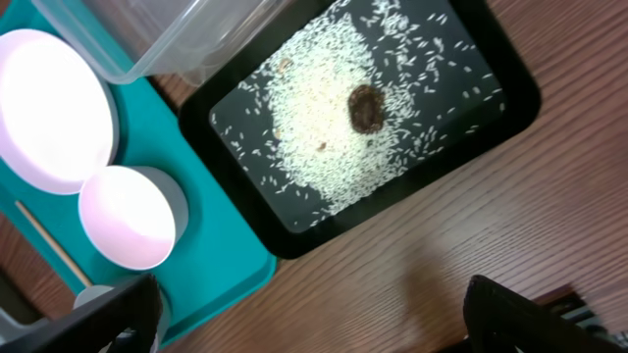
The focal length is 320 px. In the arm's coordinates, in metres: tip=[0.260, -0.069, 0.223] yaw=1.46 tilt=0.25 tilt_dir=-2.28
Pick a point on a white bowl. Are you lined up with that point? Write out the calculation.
White bowl: at (57, 106)
Going straight down, the gripper lands at: (361, 145)
Error right in the image ≈ -0.356 m
Error up in the image ≈ 0.031 m
Image right, in the arm's axes = (cos(yaw), sin(yaw)) = (cos(1.46), sin(1.46)) = (0.111, 0.994)
Image up, in the arm's axes = (-sin(yaw), cos(yaw)) = (-0.994, 0.111)
Move = error right · image right + error up · image up = -0.356 · (0.111, 0.994) + 0.031 · (-0.994, 0.111) = (-0.070, -0.350) m
Target = tip + move = (0.260, -0.069) + (-0.070, -0.350) = (0.190, -0.419) m
Length of the move = √((-0.070)² + (-0.350)²) = 0.357 m
Lined up (within 0.02 m)? 0.357 ≥ 0.02, so no
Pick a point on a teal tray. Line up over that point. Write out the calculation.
Teal tray: at (219, 266)
Going straight down, the gripper lands at: (361, 145)
Error right in the image ≈ -0.166 m
Error up in the image ≈ -0.158 m
Image right, in the arm's axes = (cos(yaw), sin(yaw)) = (cos(1.46), sin(1.46)) = (0.111, 0.994)
Image up, in the arm's axes = (-sin(yaw), cos(yaw)) = (-0.994, 0.111)
Move = error right · image right + error up · image up = -0.166 · (0.111, 0.994) + (-0.158) · (-0.994, 0.111) = (0.139, -0.183) m
Target = tip + move = (0.260, -0.069) + (0.139, -0.183) = (0.399, -0.252) m
Length of the move = √(0.139² + (-0.183)²) = 0.230 m
Lined up before moving (within 0.02 m)? 0.230 ≥ 0.02, so no
